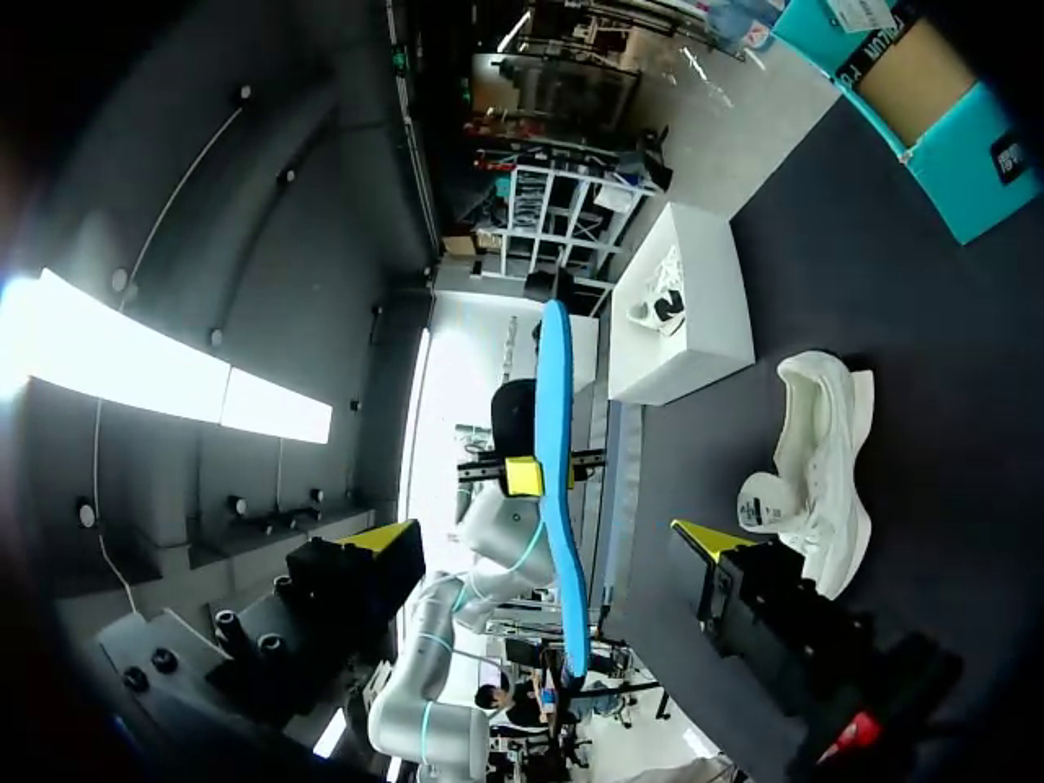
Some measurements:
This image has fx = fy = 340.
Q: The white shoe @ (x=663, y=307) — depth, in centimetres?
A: Roughly 72.1cm.
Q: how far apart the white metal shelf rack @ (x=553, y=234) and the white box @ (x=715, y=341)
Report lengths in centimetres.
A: About 410.0cm.
